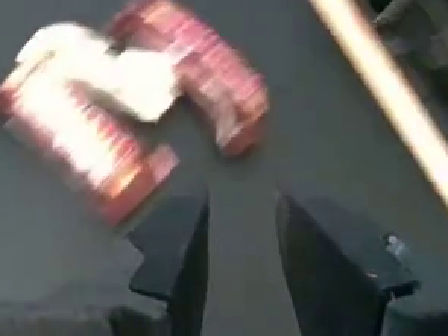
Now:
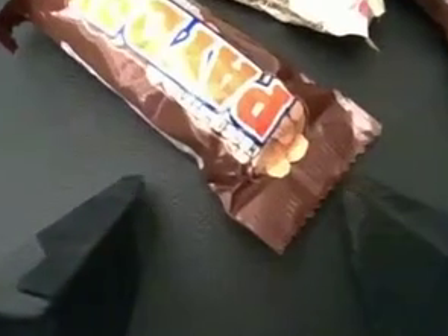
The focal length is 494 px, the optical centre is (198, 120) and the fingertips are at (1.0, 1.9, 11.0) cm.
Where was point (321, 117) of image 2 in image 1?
[150, 154]
